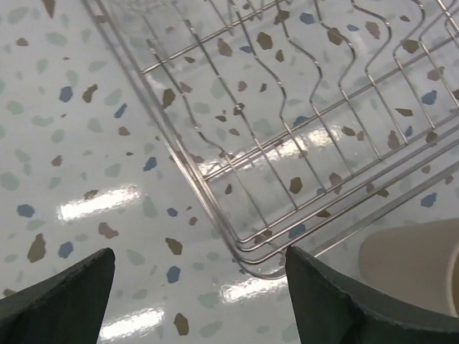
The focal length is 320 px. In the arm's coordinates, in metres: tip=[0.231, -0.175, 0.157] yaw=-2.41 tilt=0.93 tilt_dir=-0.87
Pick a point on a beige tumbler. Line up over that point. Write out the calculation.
Beige tumbler: at (421, 264)
Spot straight below the gripper: (201, 239)
Offset right in the picture ~ 0.138 m
Offset up in the picture ~ -0.012 m
Picture right, in the arm's axes = (cos(yaw), sin(yaw)) = (cos(-2.41), sin(-2.41)) = (-0.744, -0.668)
Picture up, in the arm's axes = (-sin(yaw), cos(yaw)) = (0.668, -0.744)
Move = offset right * picture right + offset up * picture up = 0.138 * (-0.744, -0.668) + (-0.012) * (0.668, -0.744) = (-0.111, -0.083) m
Target = tip + move = (0.231, -0.175) + (-0.111, -0.083) = (0.120, -0.258) m
Length of the move = sqrt((-0.111)**2 + (-0.083)**2) = 0.139 m
Already lined up (within 0.02 m)? 0.139 >= 0.02, so no
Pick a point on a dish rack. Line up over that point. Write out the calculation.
Dish rack: at (293, 108)
Spot straight below the gripper: (201, 239)
Offset right in the picture ~ 0.089 m
Offset up in the picture ~ 0.124 m
Picture right, in the arm's axes = (cos(yaw), sin(yaw)) = (cos(-2.41), sin(-2.41)) = (-0.744, -0.668)
Picture up, in the arm's axes = (-sin(yaw), cos(yaw)) = (0.668, -0.744)
Move = offset right * picture right + offset up * picture up = 0.089 * (-0.744, -0.668) + 0.124 * (0.668, -0.744) = (0.017, -0.152) m
Target = tip + move = (0.231, -0.175) + (0.017, -0.152) = (0.248, -0.327) m
Length of the move = sqrt(0.017**2 + (-0.152)**2) = 0.153 m
Already lined up (within 0.02 m)? 0.153 >= 0.02, so no
